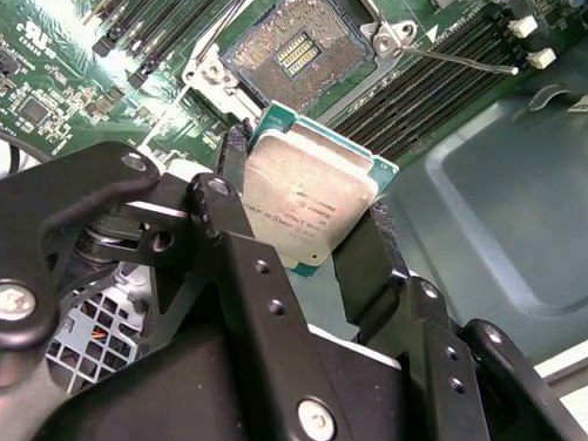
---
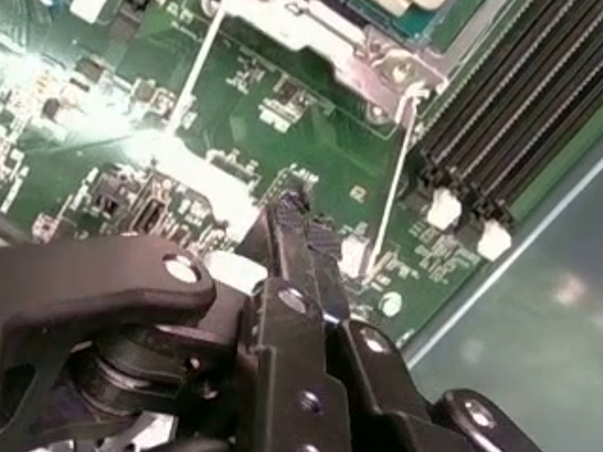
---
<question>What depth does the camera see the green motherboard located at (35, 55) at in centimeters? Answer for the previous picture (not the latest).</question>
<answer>Somewhere near 22.1 centimeters.</answer>
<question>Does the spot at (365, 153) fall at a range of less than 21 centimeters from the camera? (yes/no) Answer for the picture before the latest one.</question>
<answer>yes</answer>
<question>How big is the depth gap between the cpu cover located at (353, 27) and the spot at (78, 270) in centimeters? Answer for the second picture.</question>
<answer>10.9 centimeters more distance.</answer>
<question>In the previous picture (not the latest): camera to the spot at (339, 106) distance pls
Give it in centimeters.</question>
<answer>Looks like 24.7 centimeters.</answer>
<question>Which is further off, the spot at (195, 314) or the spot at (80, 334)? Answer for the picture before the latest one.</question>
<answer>The spot at (80, 334) is deeper.</answer>
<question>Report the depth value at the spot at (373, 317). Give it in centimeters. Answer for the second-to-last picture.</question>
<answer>Close to 12.7 centimeters.</answer>
